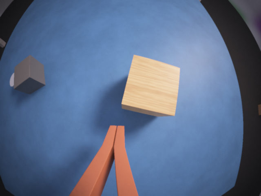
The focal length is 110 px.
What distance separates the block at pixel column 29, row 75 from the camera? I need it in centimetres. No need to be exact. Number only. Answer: 12
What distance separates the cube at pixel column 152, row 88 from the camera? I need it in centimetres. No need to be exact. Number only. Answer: 11
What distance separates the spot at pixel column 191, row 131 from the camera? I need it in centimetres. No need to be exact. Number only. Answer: 17
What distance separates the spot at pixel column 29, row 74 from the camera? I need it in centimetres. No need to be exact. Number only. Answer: 12
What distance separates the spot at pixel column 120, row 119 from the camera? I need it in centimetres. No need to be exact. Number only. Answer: 16
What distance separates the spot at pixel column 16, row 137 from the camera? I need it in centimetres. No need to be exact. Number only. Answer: 14
